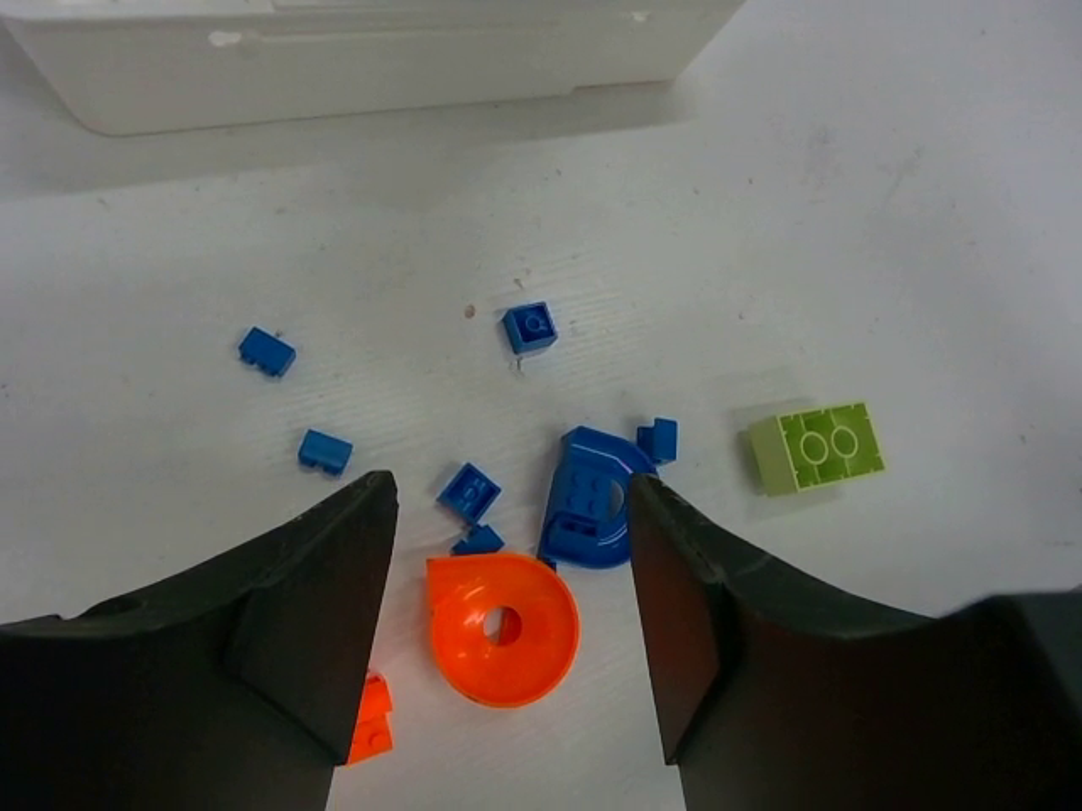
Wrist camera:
How wide should I open the fingers to get around the lime green lego at x=808, y=448?
A) 31 mm B) 62 mm C) 123 mm D) 242 mm
A
What width must the gripper clear to close on the orange rounded lego at x=516, y=666?
A) 47 mm B) 91 mm
A
Is it the lime green lego at x=808, y=448 or the orange rounded lego at x=516, y=666 that's closer to the camera?
A) the orange rounded lego B) the lime green lego
A
From the image, estimate how long the lime green lego at x=808, y=448 really is.
A) 17 mm B) 30 mm C) 10 mm D) 51 mm
D
